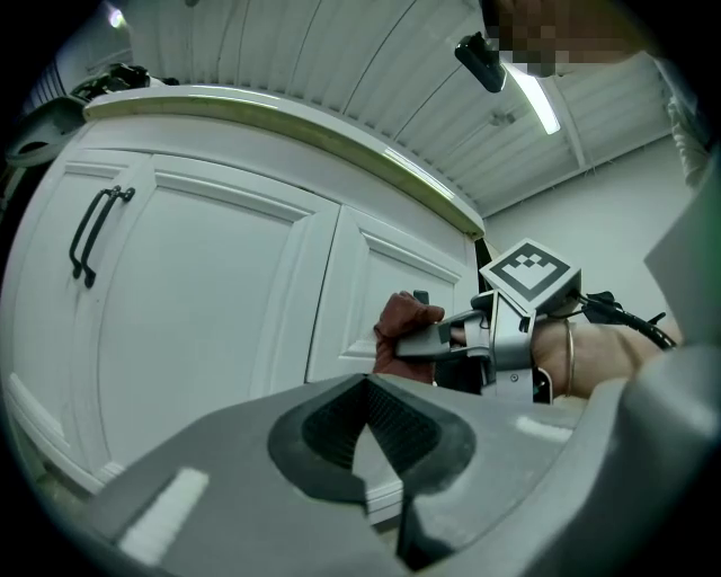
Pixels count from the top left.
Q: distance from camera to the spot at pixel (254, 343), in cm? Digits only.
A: 14.9
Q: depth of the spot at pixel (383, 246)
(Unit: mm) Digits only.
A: 240
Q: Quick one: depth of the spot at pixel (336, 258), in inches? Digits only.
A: 8.0
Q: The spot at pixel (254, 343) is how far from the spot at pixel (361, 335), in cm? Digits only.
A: 12.1
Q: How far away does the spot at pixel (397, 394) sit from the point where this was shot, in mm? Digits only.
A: 80
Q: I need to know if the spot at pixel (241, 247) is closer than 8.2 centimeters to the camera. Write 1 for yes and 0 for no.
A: 0
